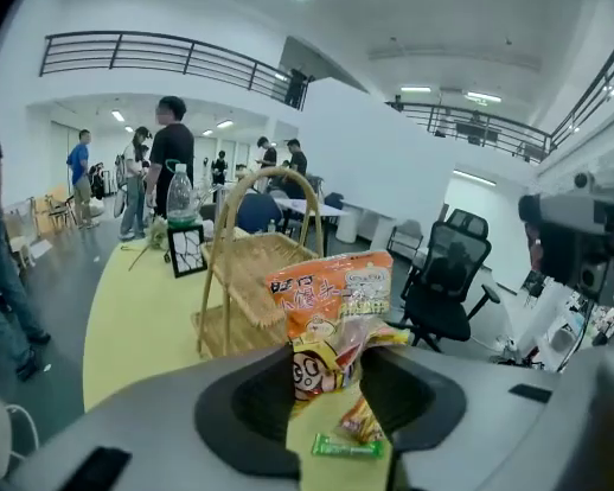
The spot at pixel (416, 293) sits 4.1 ft from the camera.
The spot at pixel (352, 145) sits 11.1 ft from the camera.
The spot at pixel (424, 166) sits 8.5 ft from the camera.
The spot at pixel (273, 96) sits 12.5 ft from the camera.
